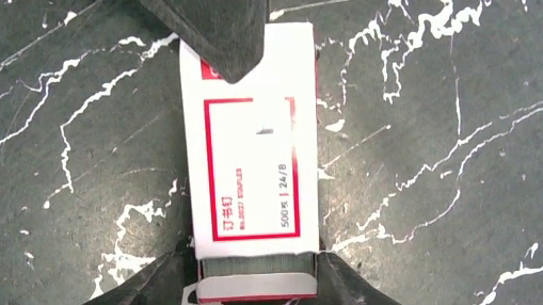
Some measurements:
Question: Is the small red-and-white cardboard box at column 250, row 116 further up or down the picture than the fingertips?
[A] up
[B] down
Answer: A

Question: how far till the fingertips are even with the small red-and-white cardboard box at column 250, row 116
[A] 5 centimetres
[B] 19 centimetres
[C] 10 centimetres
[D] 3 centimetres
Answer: D

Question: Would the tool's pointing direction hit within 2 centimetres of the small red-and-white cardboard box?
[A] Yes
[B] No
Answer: B

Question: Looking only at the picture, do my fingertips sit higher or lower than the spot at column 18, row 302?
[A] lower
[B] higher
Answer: B

